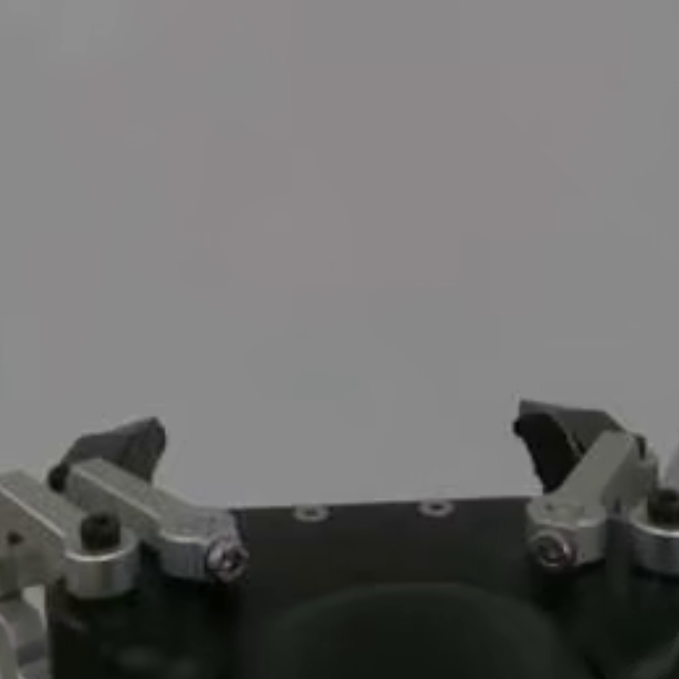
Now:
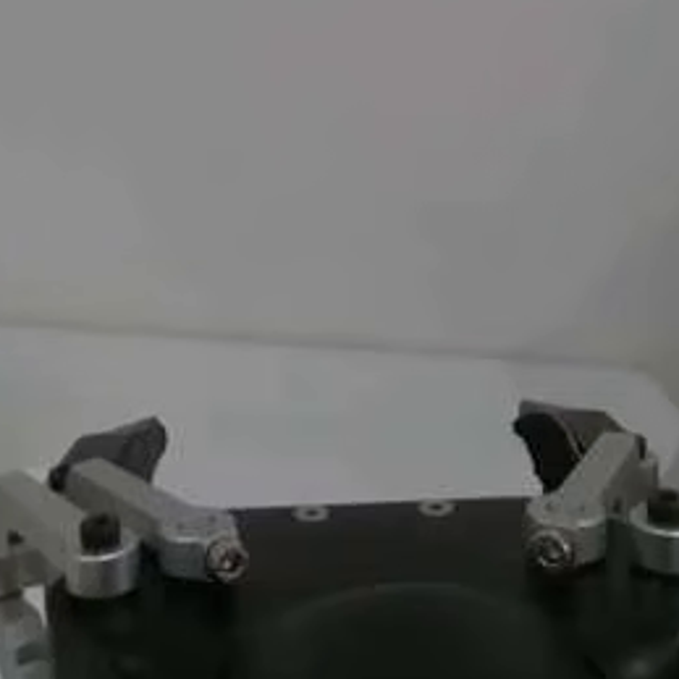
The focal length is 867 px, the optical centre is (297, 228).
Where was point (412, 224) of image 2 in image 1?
out of view
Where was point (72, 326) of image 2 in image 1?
out of view
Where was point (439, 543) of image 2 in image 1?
on the gripper
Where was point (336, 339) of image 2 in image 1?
out of view
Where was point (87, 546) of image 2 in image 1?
on the gripper
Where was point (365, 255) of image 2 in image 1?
out of view
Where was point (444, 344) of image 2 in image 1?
out of view
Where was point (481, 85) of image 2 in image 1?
out of view
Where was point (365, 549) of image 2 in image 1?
on the gripper
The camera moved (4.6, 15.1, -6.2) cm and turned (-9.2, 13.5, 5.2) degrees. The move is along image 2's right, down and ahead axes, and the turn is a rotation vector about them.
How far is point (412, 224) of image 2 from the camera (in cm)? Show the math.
Same point in image 1: out of view, so can't triangulate
Estimated depth ≈ 55.3 cm
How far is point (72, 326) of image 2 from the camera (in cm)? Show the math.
Same point in image 1: out of view, so can't triangulate
Estimated depth ≈ 58.6 cm
